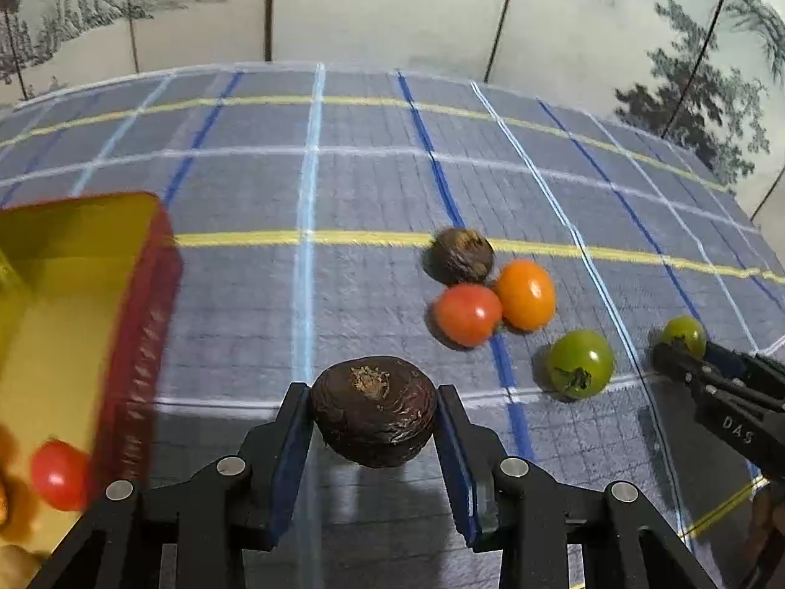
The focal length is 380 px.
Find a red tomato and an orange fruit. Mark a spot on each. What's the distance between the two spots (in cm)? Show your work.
Red tomato: at (467, 309), depth ≈ 18.0 cm
Orange fruit: at (525, 290), depth ≈ 19.0 cm
Gap across the image ≈ 3.6 cm
Depth gap = 19.0 − 18.0 = 1.0 cm
Total distance = √(gap across the image² + depth gap²) = √(3.6² + 1.0²) = 3.7 cm
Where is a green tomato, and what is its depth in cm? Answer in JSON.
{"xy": [580, 360], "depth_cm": 16.4}
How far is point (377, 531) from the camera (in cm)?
13.6
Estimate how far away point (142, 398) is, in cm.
14.1
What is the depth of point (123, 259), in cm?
20.5
